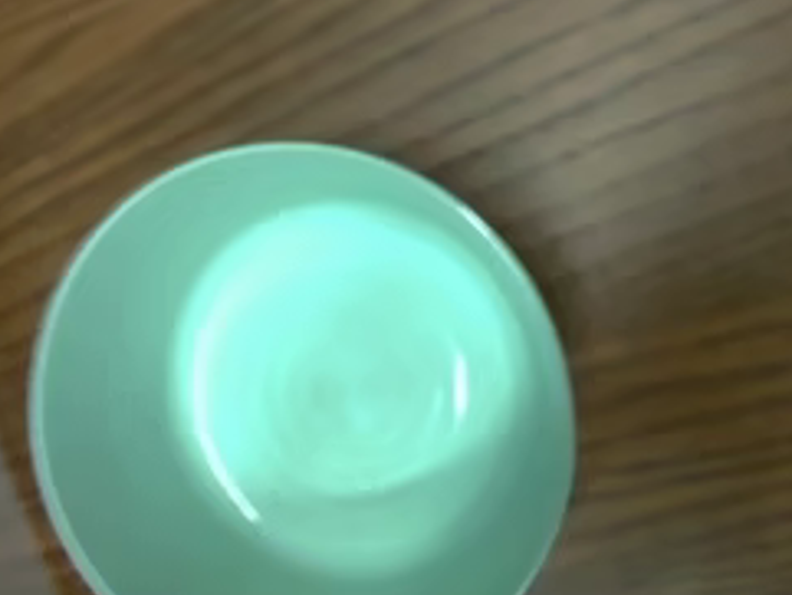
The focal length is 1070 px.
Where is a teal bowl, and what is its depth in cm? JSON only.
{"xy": [303, 422], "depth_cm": 27.5}
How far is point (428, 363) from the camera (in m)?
0.269
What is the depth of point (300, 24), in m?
0.268
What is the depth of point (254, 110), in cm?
27.2
